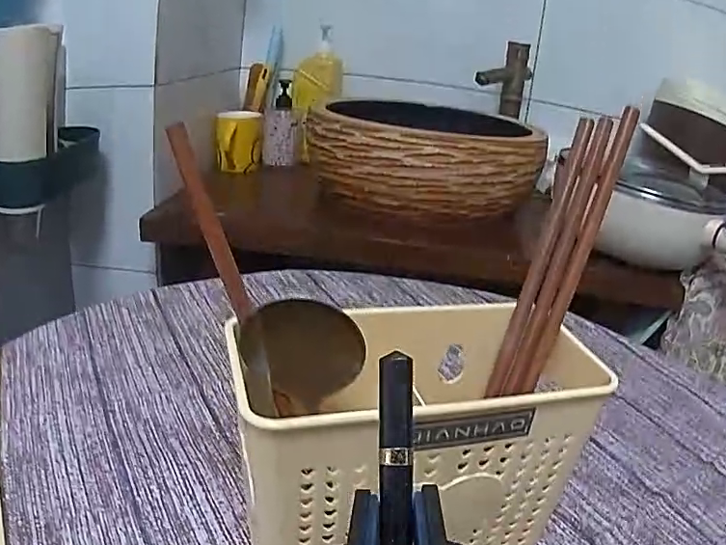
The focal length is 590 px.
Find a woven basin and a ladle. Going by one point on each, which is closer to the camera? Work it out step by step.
Woven basin: at (423, 167), depth ≈ 75.2 cm
Ladle: at (303, 345), depth ≈ 20.5 cm
Comparison: 20.5 < 75.2
Closer: ladle
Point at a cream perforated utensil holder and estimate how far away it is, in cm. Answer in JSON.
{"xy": [471, 468], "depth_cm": 21.2}
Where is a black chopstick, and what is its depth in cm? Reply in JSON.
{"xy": [394, 477], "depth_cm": 11.7}
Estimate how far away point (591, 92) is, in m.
1.065
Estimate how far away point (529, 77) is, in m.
1.063
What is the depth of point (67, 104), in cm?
74.2
